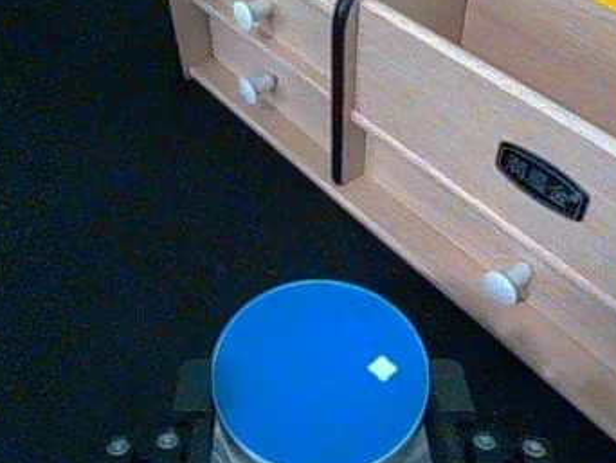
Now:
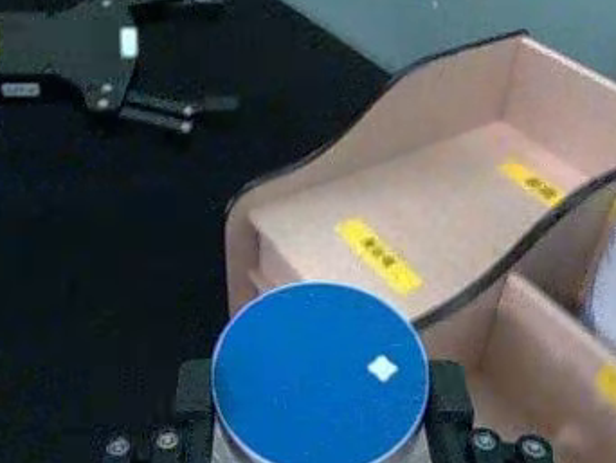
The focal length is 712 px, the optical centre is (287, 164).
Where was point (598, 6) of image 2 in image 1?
out of view
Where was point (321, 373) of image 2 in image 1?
moved
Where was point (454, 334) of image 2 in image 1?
out of view
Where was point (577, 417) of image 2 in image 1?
[575, 50]
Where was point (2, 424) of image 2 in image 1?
out of view
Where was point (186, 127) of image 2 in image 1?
out of view
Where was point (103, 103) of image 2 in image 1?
out of view
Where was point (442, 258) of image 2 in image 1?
out of view
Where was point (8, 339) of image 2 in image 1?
out of view
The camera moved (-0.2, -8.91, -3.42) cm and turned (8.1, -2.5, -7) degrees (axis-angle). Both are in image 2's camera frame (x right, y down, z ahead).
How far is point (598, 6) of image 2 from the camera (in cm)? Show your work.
Same point in image 1: out of view, so can't triangulate
Depth by eye ≈ 44.4 cm
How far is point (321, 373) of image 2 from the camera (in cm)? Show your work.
Same point in image 1: it moved, so can't triangulate
Depth by eye ≈ 15.3 cm
